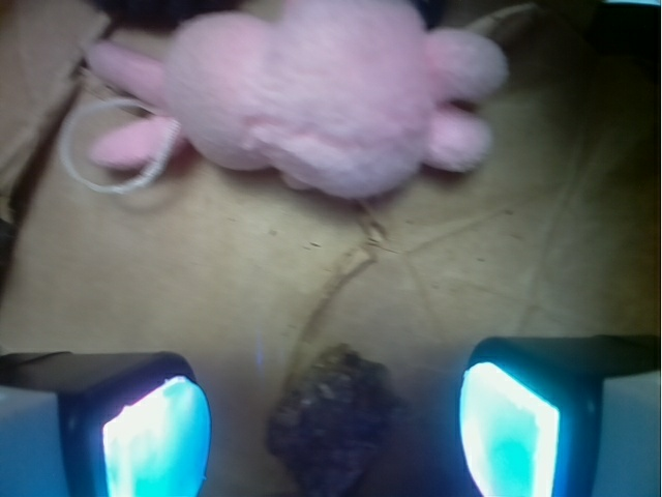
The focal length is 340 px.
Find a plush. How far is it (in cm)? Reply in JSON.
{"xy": [338, 93], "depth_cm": 6.3}
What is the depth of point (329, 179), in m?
0.077
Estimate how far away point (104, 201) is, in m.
0.105
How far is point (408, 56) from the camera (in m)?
0.064
